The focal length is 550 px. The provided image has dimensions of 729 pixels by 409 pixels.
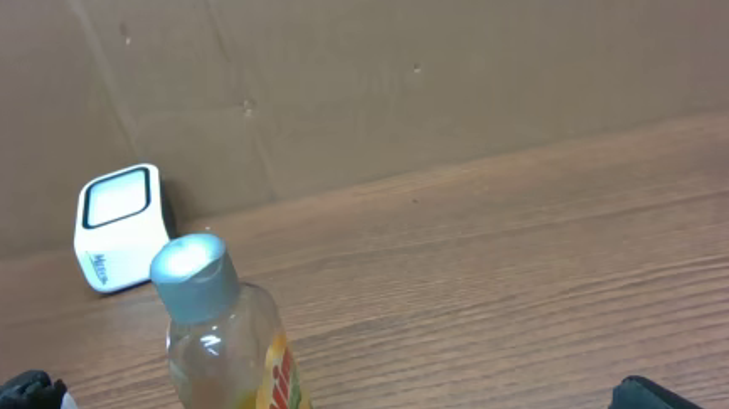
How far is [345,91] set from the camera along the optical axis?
1.950 feet

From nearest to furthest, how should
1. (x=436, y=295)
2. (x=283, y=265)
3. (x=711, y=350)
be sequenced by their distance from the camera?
(x=711, y=350)
(x=436, y=295)
(x=283, y=265)

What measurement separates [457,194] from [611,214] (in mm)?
151

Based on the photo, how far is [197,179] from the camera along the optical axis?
653 mm

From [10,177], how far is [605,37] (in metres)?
0.71

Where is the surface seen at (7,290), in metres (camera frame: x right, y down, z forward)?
(-0.415, 0.100, 0.619)

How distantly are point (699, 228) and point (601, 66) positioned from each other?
225mm

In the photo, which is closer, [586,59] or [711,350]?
[711,350]

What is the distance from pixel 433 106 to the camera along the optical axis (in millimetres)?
599

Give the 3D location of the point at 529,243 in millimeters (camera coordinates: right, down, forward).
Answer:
(134, 32, 450)

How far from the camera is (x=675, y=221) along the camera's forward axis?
0.43m

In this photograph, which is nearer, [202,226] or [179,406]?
[179,406]

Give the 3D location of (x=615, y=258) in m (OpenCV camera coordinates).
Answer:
(0.184, 0.040, 0.406)

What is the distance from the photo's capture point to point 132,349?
0.45m

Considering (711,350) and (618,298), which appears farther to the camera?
(618,298)

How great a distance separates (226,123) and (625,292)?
0.44 meters

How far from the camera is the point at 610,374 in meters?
0.31

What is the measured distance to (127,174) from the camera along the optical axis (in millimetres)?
598

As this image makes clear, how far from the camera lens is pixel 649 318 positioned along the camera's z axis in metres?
0.34

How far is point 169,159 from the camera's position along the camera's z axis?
0.64 metres

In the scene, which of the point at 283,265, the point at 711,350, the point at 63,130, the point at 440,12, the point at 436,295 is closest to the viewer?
the point at 711,350

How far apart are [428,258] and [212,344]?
10.77 inches

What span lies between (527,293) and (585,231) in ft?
0.30
